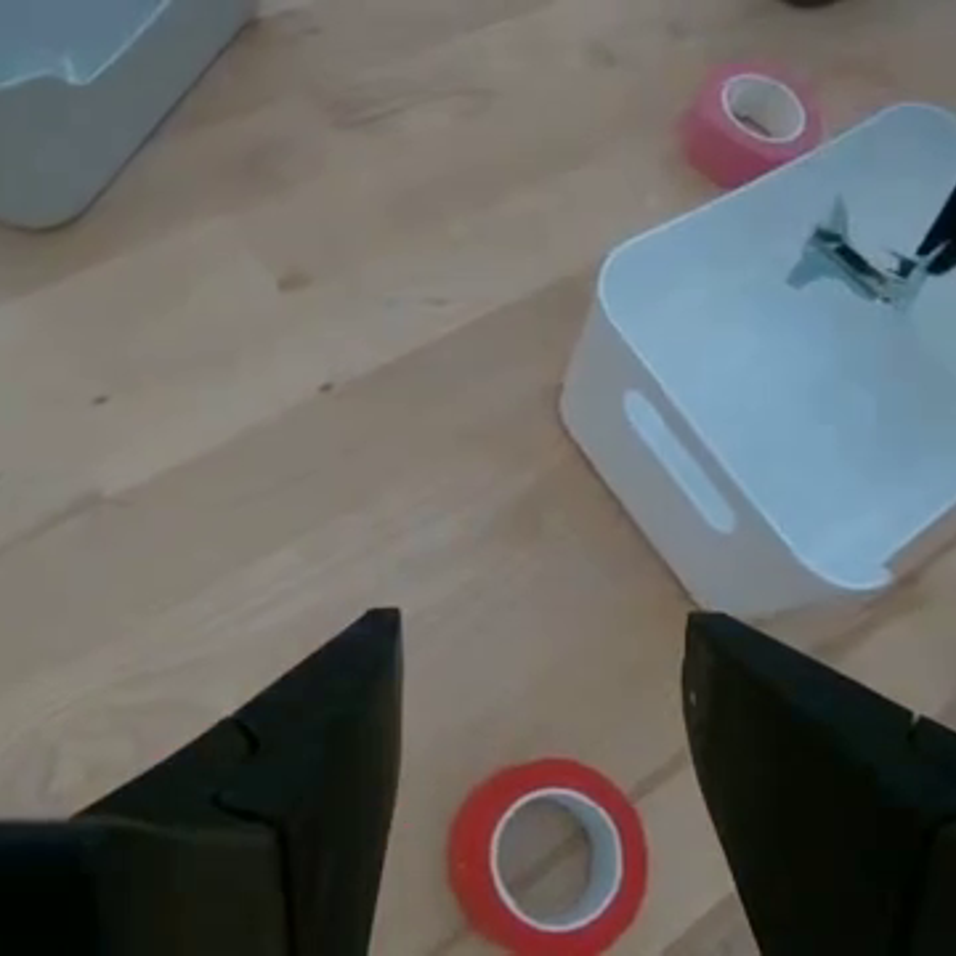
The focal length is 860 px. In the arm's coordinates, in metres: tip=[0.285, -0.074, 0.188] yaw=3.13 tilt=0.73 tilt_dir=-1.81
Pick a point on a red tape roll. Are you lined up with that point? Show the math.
Red tape roll: pixel (548, 856)
Where the gripper would land if lowered vertically: (371, 743)
Error right in the image ≈ 0.060 m
Error up in the image ≈ -0.036 m
Image right, in the arm's axes = (cos(yaw), sin(yaw)) = (cos(3.13), sin(3.13)) = (-1.000, 0.012)
Image up, in the arm's axes = (-sin(yaw), cos(yaw)) = (-0.012, -1.000)
Move = error right × image right + error up × image up = 0.060 × (-1.000, 0.012) + (-0.036) × (-0.012, -1.000) = (-0.060, 0.037) m
Target = tip + move = (0.285, -0.074) + (-0.060, 0.037) = (0.225, -0.037) m
Distance to move = √((-0.060)² + 0.037²) = 0.070 m
Lined up (within 0.02 m)? 0.070 ≥ 0.02, so no
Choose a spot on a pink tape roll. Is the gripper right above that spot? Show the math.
Pink tape roll: pixel (747, 112)
Where the gripper would land if lowered vertically: (371, 743)
Error right in the image ≈ 0.174 m
Error up in the image ≈ 0.303 m
Image right, in the arm's axes = (cos(yaw), sin(yaw)) = (cos(3.13), sin(3.13)) = (-1.000, 0.012)
Image up, in the arm's axes = (-sin(yaw), cos(yaw)) = (-0.012, -1.000)
Move = error right × image right + error up × image up = 0.174 × (-1.000, 0.012) + 0.303 × (-0.012, -1.000) = (-0.178, -0.301) m
Target = tip + move = (0.285, -0.074) + (-0.178, -0.301) = (0.107, -0.375) m
Distance to move = √((-0.178)² + (-0.301)²) = 0.350 m
Lined up (within 0.02 m)? 0.350 ≥ 0.02, so no
